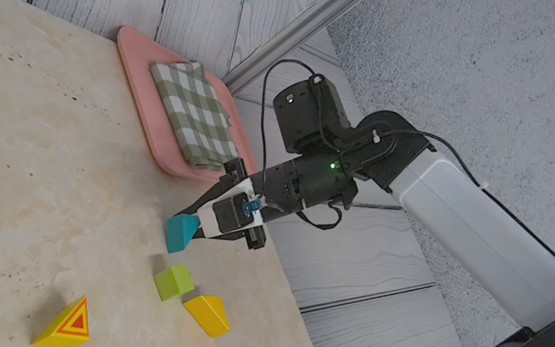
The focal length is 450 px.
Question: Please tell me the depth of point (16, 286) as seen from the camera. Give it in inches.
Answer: 12.5 in.

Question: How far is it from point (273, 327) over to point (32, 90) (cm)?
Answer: 46.4 cm.

